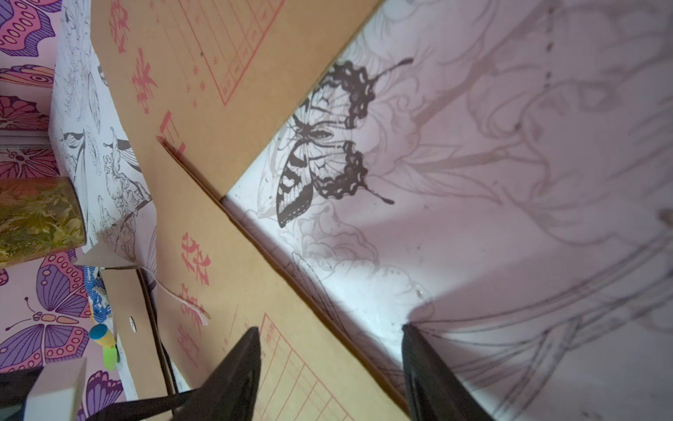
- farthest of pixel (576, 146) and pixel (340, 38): pixel (340, 38)
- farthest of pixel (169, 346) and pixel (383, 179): pixel (169, 346)
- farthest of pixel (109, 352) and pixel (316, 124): pixel (109, 352)
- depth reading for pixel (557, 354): 0.070 m
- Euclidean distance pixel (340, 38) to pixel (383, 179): 0.054 m
